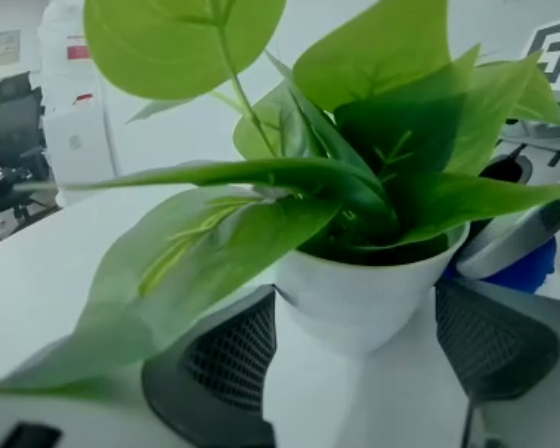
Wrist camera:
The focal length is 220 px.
Pixel (281, 36) — depth, in meters? Approx. 0.322 m.
Pixel (510, 19) — depth, in meters? Approx. 0.109 m.
Pixel (271, 70) — depth, in meters? Approx. 0.367 m.
